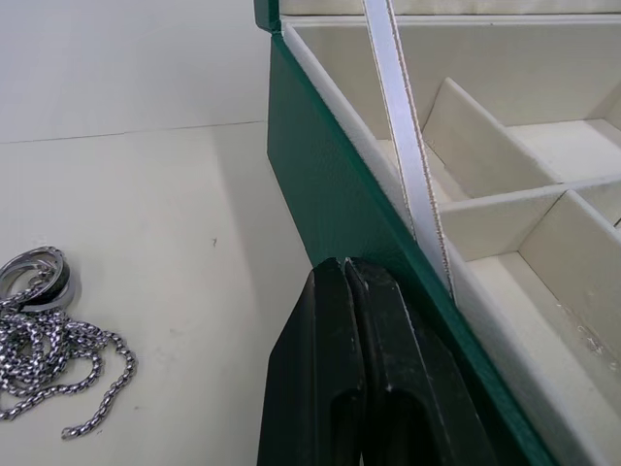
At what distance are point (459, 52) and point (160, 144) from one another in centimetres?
15.0

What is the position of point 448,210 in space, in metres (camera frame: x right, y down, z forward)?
(0.043, -0.007, 0.120)

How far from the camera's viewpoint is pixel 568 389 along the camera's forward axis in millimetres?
131

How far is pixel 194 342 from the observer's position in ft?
0.41

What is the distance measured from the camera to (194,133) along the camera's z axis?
198 mm

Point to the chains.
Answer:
(53, 360)

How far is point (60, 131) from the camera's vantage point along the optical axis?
0.19 metres

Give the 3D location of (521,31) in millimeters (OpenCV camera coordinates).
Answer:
(101, -96, 181)

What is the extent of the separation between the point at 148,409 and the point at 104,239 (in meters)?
0.07

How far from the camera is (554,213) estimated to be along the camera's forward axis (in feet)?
0.47

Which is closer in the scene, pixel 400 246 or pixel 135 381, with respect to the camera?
pixel 400 246

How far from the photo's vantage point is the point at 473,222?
0.13 metres

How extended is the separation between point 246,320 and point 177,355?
0.081 feet

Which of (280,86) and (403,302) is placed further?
(280,86)

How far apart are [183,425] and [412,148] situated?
3.85 inches

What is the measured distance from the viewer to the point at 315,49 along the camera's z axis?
145 mm

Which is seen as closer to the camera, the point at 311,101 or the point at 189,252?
the point at 311,101

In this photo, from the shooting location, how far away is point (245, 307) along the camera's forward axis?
135 mm
